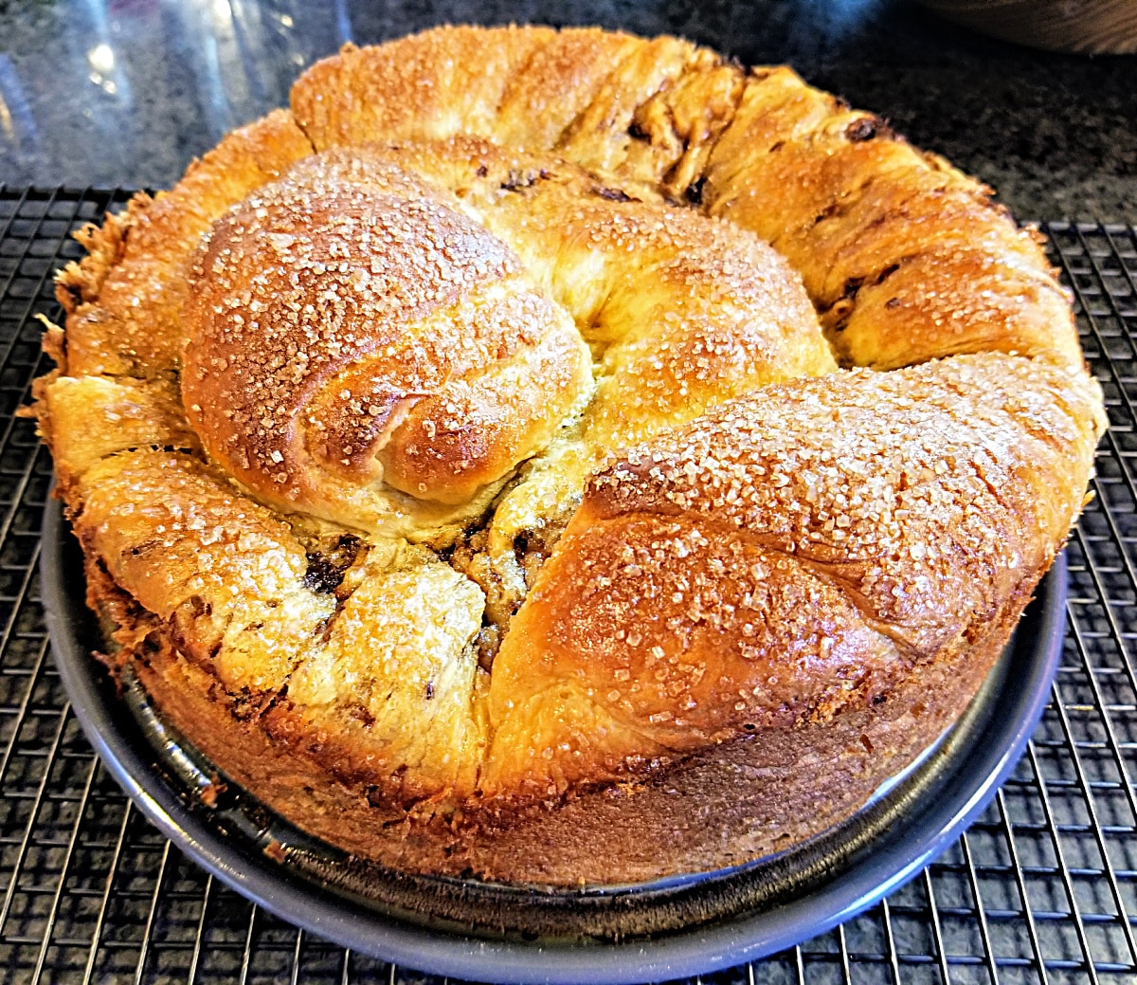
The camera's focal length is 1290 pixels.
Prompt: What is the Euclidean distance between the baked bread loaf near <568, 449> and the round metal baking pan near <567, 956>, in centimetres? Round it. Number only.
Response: 12

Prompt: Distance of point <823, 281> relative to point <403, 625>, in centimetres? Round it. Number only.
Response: 16

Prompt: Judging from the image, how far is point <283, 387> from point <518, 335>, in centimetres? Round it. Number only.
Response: 6

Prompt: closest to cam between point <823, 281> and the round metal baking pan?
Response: round metal baking pan

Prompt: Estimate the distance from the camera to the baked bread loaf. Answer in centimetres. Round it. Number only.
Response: 31

